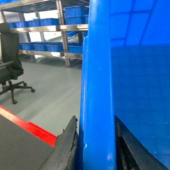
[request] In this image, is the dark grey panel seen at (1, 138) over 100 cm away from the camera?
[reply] No
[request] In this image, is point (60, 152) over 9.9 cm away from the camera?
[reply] No
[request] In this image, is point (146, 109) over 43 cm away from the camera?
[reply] No
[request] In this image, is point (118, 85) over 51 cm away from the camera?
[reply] No
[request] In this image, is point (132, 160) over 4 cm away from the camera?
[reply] Yes
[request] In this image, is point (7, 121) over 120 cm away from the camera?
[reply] No
